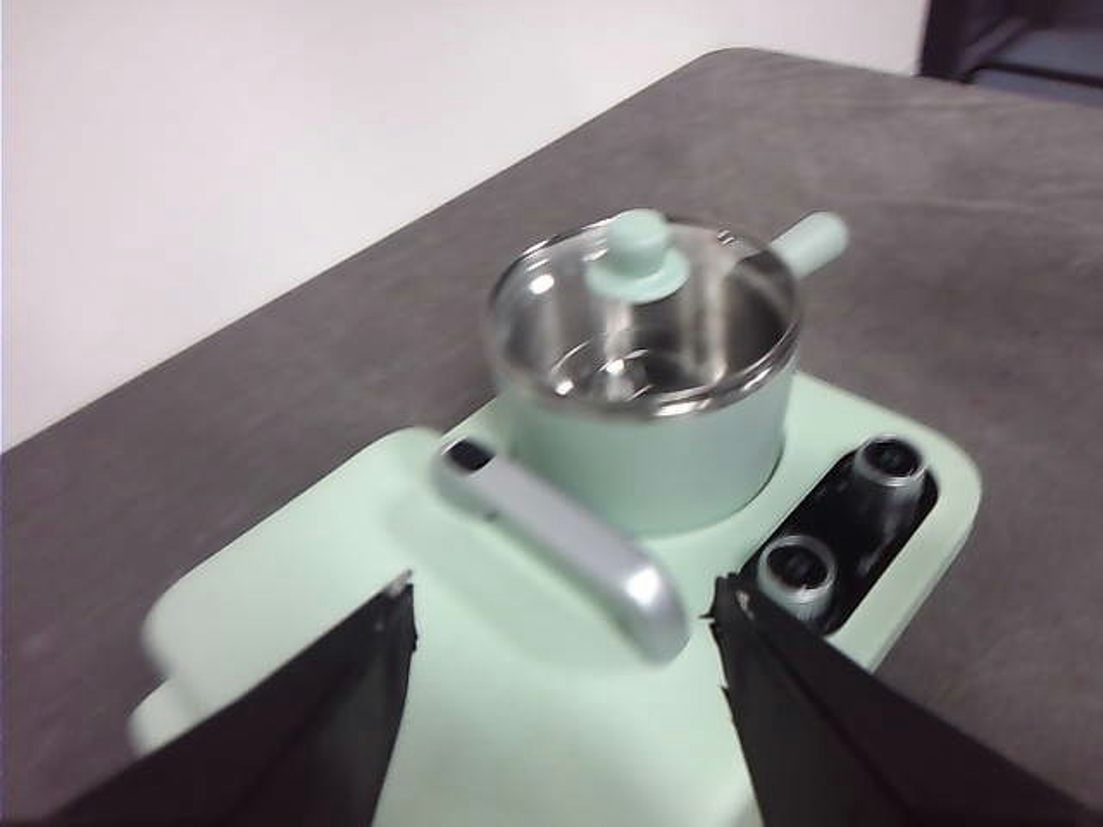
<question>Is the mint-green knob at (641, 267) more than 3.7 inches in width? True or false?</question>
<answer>false</answer>
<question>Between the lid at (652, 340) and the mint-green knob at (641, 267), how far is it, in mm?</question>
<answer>87 millimetres</answer>
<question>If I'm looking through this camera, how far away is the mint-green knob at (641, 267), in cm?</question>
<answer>36.7 centimetres</answer>
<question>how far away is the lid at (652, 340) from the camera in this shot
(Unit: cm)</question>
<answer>44.9 centimetres</answer>
